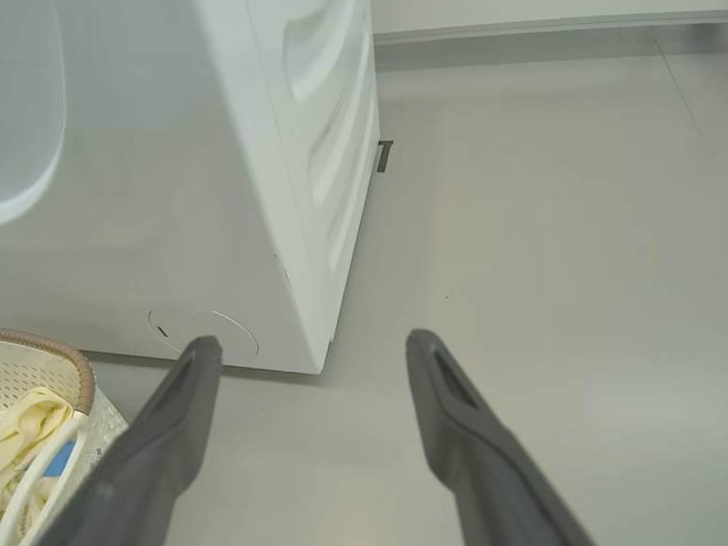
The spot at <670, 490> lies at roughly 15 inches from the camera.
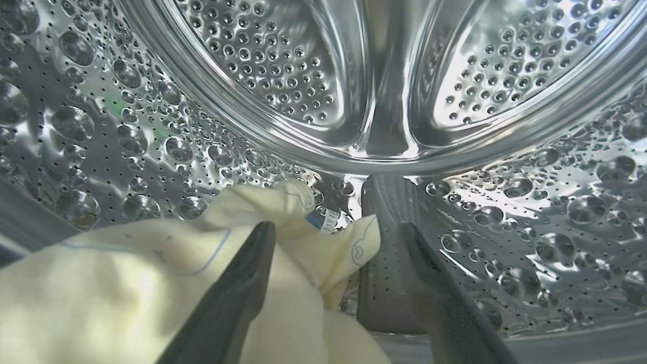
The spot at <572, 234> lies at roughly 9 inches from the camera.
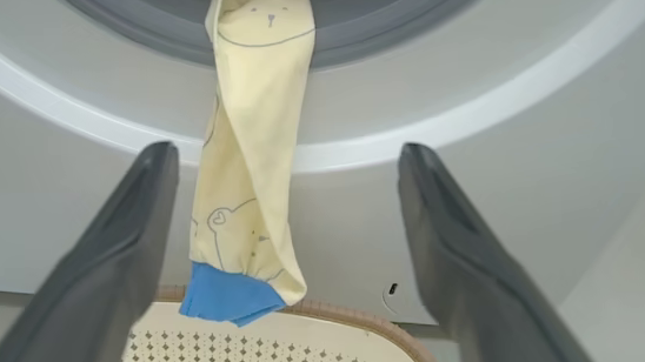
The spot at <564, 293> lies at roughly 21 inches from the camera.
